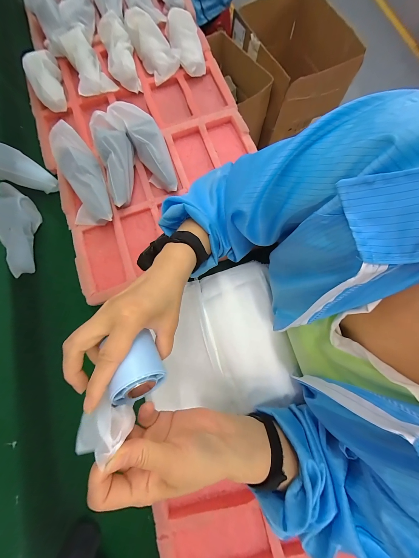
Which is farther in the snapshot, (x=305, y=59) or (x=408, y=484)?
(x=305, y=59)

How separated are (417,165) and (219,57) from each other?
119.3 cm

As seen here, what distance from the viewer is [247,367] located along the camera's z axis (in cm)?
36.3

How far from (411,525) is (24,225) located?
674mm

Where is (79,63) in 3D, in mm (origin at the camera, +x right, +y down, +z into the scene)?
(-300, -497, 482)

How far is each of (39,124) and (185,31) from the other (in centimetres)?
40.9

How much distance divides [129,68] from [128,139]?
7.73 inches

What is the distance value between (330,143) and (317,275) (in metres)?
0.128

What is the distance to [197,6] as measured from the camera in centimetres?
87.2

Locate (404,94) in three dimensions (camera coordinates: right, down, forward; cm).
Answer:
(15.8, -15.0, 16.9)

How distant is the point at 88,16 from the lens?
0.518 meters

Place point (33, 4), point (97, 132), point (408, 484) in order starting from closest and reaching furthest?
1. point (408, 484)
2. point (97, 132)
3. point (33, 4)

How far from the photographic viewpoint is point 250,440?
225 millimetres

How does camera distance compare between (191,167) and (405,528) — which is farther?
(191,167)

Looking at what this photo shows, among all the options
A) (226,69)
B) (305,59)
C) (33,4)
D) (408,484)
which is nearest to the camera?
(408,484)

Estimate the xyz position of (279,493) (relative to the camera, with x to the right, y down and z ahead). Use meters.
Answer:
(0.082, 0.251, 0.245)

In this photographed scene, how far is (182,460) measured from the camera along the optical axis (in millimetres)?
178

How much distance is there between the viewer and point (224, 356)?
37.5 centimetres

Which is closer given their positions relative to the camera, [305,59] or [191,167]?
[191,167]

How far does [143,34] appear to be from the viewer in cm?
49.2

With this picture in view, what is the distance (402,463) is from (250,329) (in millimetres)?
234

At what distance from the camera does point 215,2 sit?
0.892 m

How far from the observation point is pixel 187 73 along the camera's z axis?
0.514 metres
